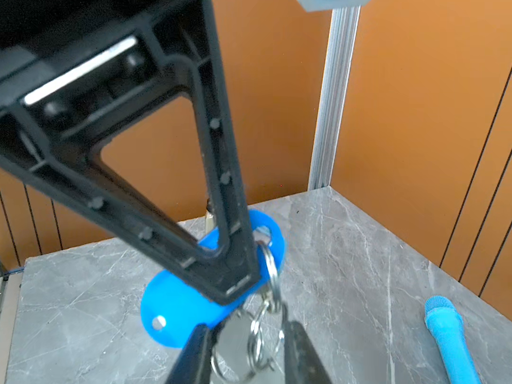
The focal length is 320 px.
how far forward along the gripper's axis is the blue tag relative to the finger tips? about 0.6 cm
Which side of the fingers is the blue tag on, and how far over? left: 2.1 cm
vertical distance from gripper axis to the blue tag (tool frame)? up: 0.6 cm
